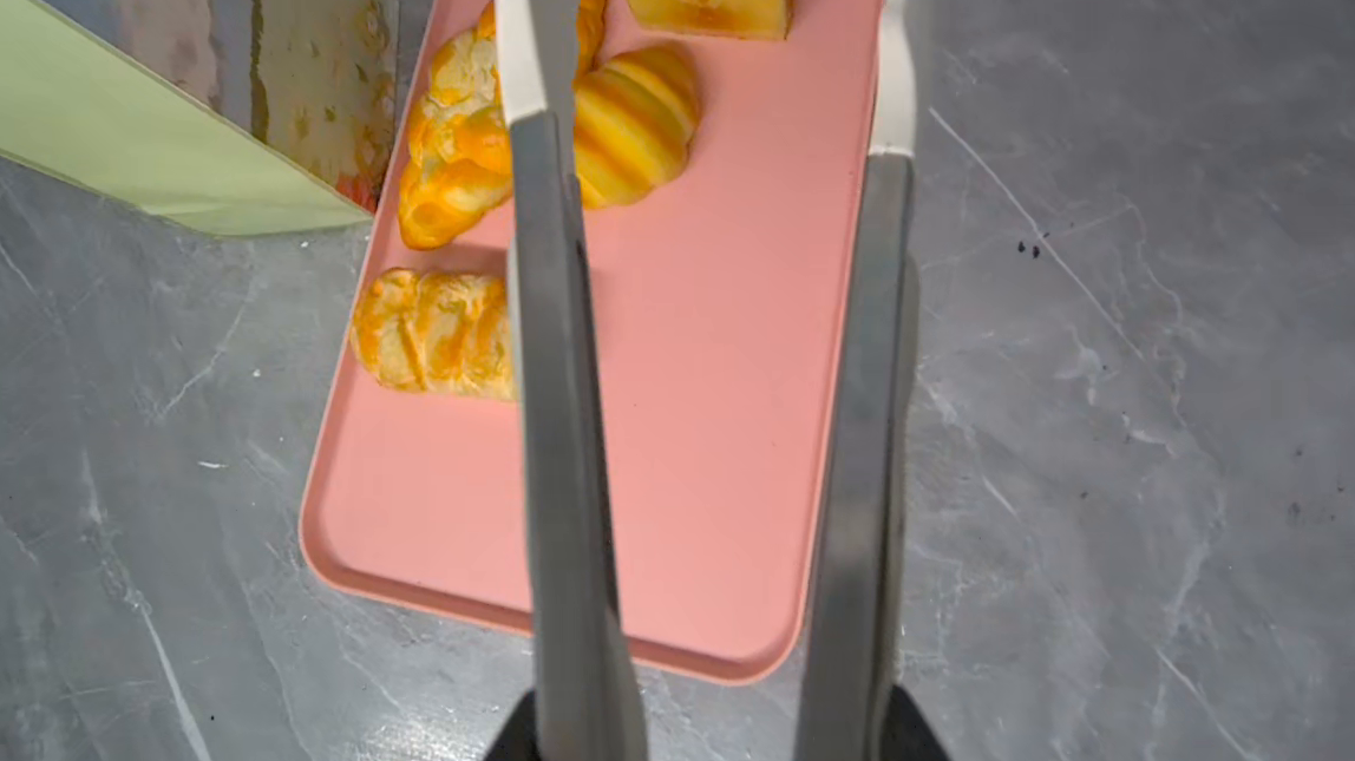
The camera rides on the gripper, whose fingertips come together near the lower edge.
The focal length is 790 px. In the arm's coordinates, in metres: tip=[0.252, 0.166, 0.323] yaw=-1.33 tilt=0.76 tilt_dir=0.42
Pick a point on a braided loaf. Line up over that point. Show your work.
Braided loaf: pixel (457, 140)
Where the gripper would land: (701, 726)
Error right in the image ~ -0.182 m
Error up in the image ~ 0.208 m
Image right, in the arm's axes = (cos(yaw), sin(yaw)) = (cos(-1.33), sin(-1.33)) = (0.238, -0.971)
Image up, in the arm's axes = (-sin(yaw), cos(yaw)) = (0.971, 0.238)
Move = error right * image right + error up * image up = -0.182 * (0.238, -0.971) + 0.208 * (0.971, 0.238) = (0.159, 0.226) m
Target = tip + move = (0.252, 0.166) + (0.159, 0.226) = (0.411, 0.392) m
Length of the move = sqrt(0.159**2 + 0.226**2) = 0.276 m
Already lined up (within 0.02 m)? 0.276 >= 0.02, so no
